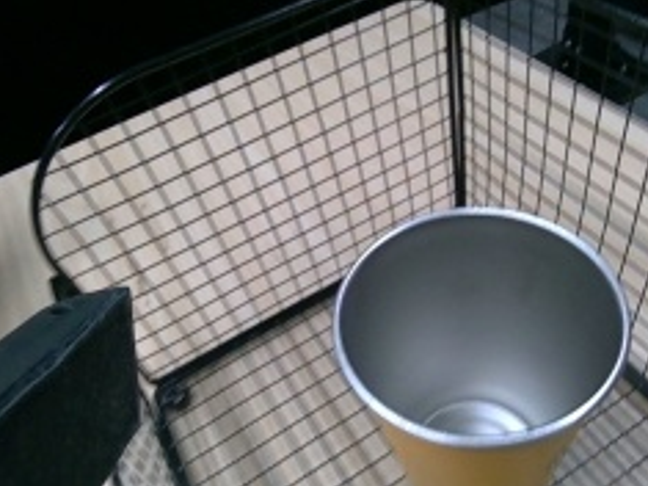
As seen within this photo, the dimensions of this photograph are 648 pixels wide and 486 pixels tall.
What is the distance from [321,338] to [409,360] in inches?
3.67

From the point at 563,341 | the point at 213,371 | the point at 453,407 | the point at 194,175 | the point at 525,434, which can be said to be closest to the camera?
the point at 525,434

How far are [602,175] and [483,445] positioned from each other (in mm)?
276

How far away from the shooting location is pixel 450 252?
0.21m

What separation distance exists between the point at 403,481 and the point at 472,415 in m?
0.04

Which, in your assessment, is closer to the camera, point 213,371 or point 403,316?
point 403,316

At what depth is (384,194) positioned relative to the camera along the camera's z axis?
395 millimetres

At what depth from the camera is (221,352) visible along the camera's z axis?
0.33 m

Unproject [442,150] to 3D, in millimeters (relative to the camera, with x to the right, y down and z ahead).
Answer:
(83, -64, 415)

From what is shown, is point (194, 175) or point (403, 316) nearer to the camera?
point (403, 316)

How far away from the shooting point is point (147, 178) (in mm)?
457

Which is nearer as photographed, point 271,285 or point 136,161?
point 271,285

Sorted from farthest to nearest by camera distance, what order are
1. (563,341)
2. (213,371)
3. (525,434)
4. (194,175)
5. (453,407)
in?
(194,175)
(213,371)
(453,407)
(563,341)
(525,434)

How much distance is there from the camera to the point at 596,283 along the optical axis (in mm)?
178

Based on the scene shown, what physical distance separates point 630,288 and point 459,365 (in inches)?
4.71

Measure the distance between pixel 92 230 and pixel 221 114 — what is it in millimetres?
144

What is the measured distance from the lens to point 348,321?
0.19m

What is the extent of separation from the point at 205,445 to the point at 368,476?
8.2cm

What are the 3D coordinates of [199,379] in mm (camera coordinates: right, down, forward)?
(-65, 72, 318)

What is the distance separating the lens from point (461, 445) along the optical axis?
147mm

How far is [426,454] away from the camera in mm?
163

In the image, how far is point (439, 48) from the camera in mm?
504

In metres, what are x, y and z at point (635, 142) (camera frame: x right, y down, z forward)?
(0.203, -0.066, 0.382)
